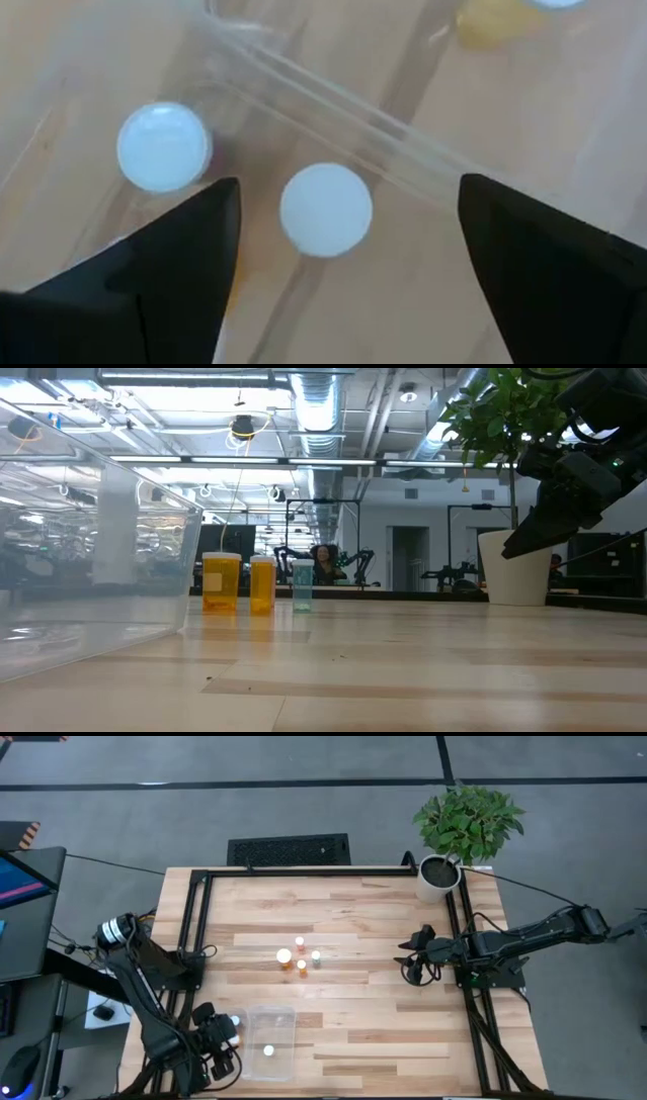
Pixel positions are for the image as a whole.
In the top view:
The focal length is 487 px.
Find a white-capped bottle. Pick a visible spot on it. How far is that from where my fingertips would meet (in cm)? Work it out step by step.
Where the fingertips would meet: pixel (347, 198), depth ≈ 11.0 cm
White-capped bottle: pixel (325, 210), depth ≈ 13.9 cm
Forward = object depth - fingertip depth = 13.9 - 11.0 = 2.9 cm
Right of the fingertips ≈ -0.3 cm
Down from the fingertips ≈ 0.9 cm
Total distance = √(forward² + right² + down²) = √(2.9² + (-0.3)² + 0.9²) = 3.1 cm
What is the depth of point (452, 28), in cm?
21.5
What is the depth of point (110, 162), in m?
0.206
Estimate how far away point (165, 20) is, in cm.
21.2
